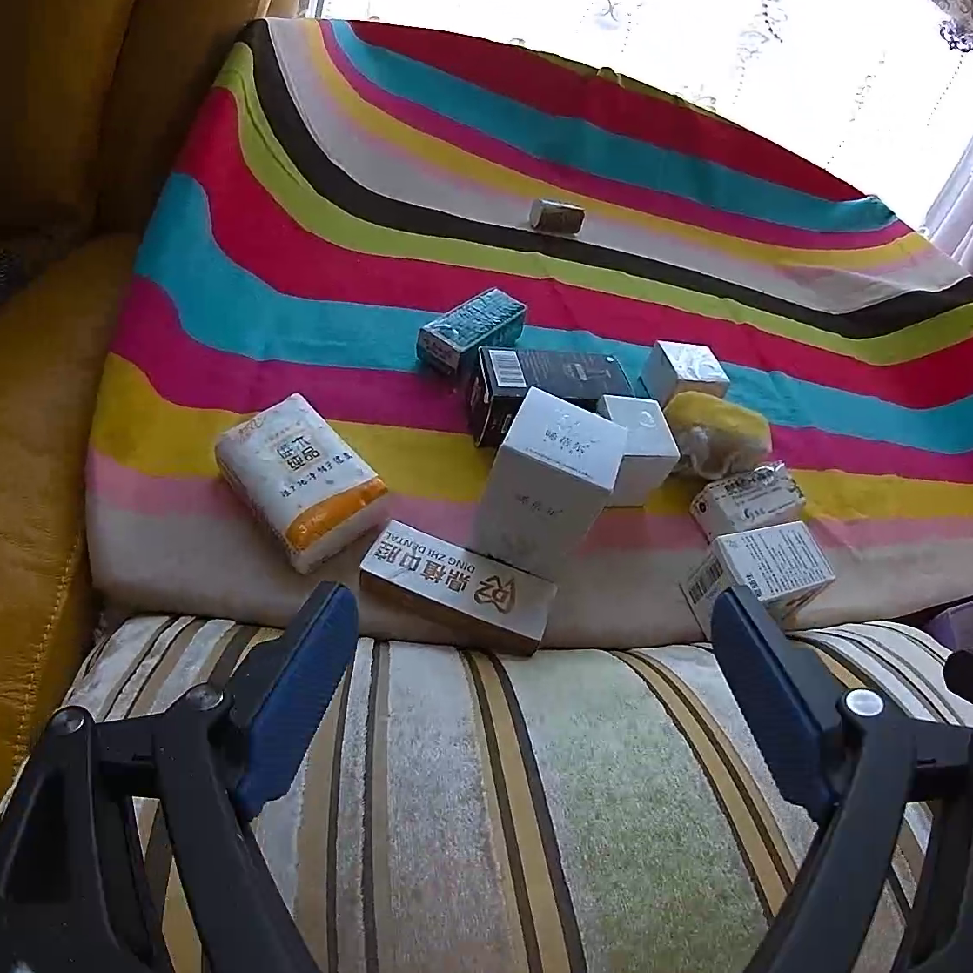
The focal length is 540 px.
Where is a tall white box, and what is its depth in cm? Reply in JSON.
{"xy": [551, 482], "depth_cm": 18.4}
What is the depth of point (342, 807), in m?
0.108
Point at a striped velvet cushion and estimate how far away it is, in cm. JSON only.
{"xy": [542, 756], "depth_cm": 14.0}
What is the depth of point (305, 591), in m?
0.205
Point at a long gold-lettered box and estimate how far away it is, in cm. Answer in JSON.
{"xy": [455, 595], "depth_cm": 20.8}
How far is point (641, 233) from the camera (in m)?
0.544
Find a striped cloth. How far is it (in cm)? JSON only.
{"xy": [629, 130], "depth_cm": 57.6}
